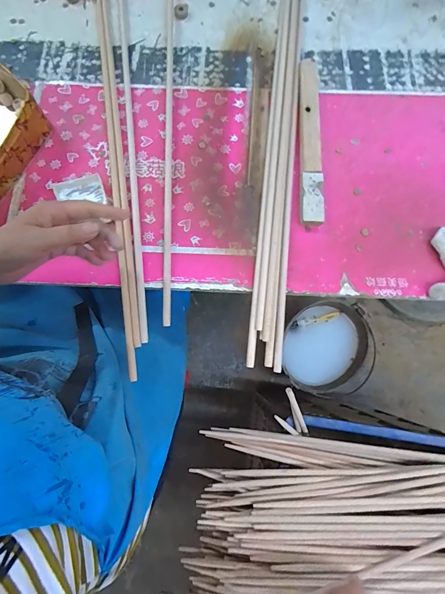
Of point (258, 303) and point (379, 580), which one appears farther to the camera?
point (379, 580)

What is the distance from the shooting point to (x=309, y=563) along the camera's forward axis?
1.756 ft

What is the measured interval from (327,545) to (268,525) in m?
0.101

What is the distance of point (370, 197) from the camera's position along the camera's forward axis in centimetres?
47.0

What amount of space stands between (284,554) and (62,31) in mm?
989

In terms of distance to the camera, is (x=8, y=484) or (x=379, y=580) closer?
(x=8, y=484)

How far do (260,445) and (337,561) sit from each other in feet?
0.660

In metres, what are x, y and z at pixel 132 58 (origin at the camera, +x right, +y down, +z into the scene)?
(-0.159, -0.416, 0.481)

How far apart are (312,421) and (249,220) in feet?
1.474

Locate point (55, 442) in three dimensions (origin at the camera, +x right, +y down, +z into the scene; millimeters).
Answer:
(-140, 120, 245)

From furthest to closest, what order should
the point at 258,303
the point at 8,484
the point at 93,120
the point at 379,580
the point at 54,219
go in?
the point at 379,580
the point at 93,120
the point at 258,303
the point at 54,219
the point at 8,484

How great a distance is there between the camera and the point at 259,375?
1.057m

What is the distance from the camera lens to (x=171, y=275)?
42.6 cm

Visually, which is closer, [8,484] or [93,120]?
[8,484]

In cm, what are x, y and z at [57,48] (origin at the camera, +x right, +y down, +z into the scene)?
(-29.8, -45.0, 48.7)

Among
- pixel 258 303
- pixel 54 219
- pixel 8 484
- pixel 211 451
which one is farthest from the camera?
pixel 211 451

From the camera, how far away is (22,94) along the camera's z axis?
421 mm

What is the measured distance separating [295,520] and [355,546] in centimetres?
10.3

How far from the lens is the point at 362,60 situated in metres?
0.510

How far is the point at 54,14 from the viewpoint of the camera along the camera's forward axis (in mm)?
488

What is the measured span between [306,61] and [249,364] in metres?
0.512

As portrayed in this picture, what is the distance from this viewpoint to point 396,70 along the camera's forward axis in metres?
0.511

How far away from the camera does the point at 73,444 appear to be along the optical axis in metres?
0.265
